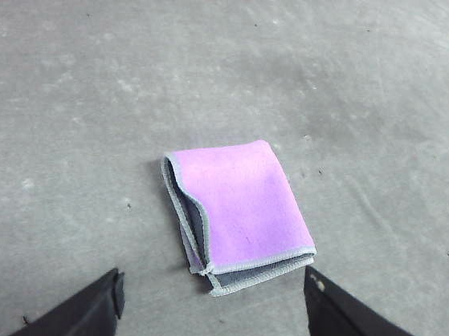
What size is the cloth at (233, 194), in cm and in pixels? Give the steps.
Actual span ≈ 12.5 cm
Endpoints: (220, 148), (259, 281)
Span in pixels = √((259 − 220)² + (281 − 148)²) = 139 px
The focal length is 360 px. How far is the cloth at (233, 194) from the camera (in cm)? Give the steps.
Distance = focal length × actual span ÷ span in pixels = 360 × 12.5 ÷ 139 = 32.4 cm
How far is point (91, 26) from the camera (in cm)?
40.9
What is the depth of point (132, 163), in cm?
33.8
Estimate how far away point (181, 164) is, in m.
0.306
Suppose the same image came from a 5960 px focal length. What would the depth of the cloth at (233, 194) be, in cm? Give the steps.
Distance = focal length × actual span ÷ span in pixels = 5960 × 12.5 ÷ 139 = 536.0 cm
